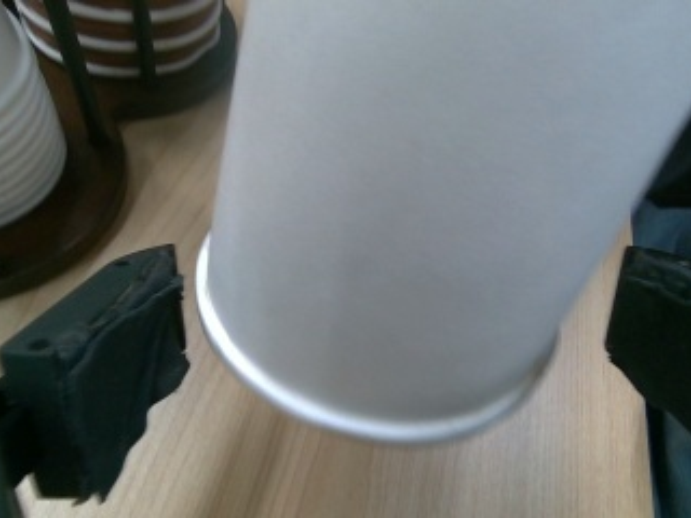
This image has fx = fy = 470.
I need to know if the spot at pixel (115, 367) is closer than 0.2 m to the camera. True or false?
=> True
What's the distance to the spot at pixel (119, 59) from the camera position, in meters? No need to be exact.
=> Somewhere near 0.20 m.
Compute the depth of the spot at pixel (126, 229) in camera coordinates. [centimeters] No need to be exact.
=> It's roughly 19 cm from the lens.
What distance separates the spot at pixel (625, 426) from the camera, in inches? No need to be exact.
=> 8 in from the camera.
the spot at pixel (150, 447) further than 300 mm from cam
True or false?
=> False
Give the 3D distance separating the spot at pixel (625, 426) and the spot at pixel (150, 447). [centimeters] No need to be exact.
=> They're about 19 cm apart.
